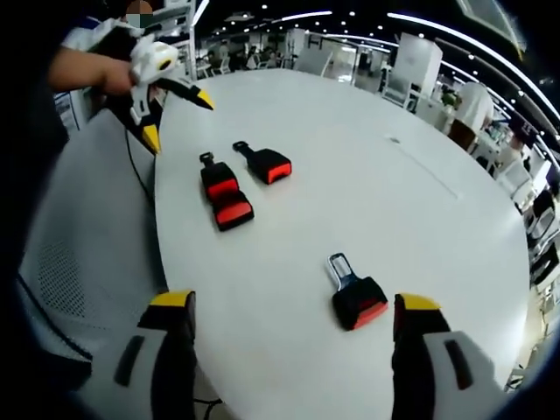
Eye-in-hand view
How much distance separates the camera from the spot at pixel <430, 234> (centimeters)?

24.4 cm

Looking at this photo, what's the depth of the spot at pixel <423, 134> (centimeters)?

55.8 cm

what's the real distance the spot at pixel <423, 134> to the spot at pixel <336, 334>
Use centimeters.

79.7 cm

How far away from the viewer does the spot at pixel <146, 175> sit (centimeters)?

31.5 cm

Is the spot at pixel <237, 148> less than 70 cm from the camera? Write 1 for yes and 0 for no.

1

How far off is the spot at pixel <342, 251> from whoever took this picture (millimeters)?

224 mm

